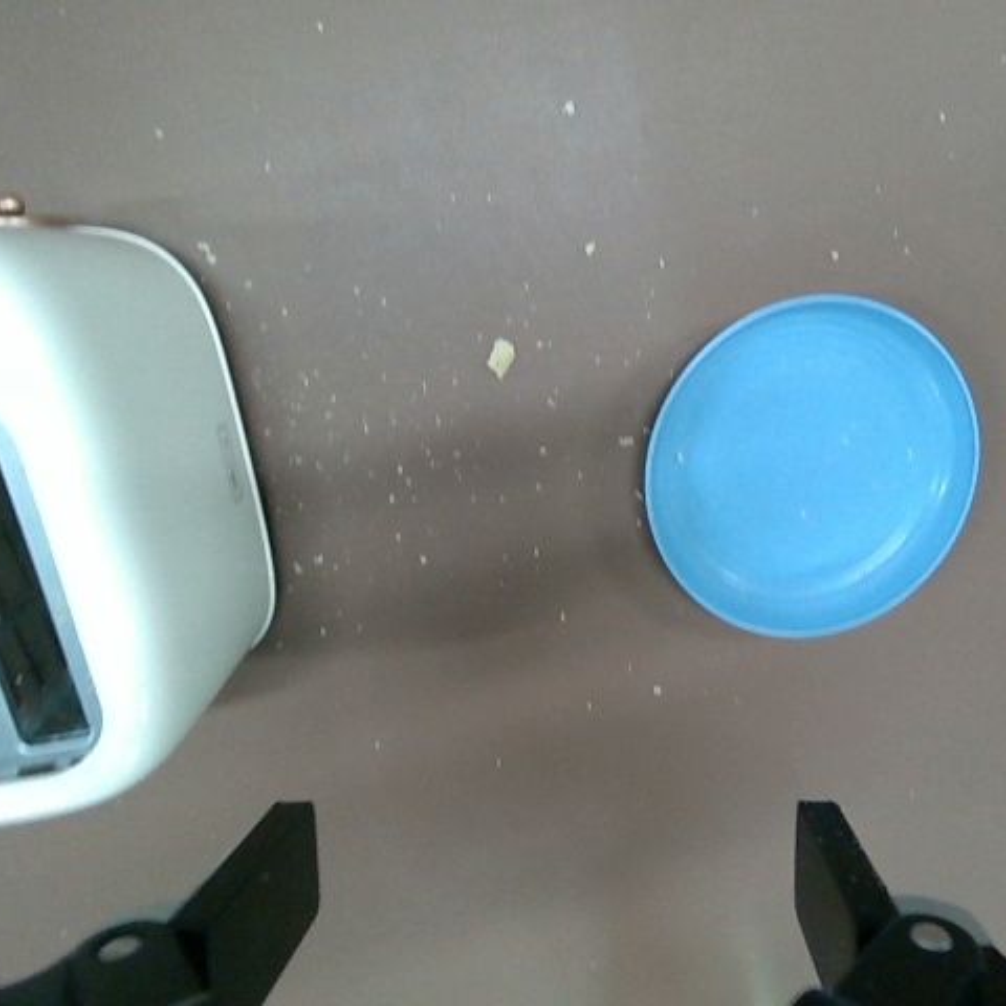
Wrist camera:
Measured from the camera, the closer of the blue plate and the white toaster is the white toaster.
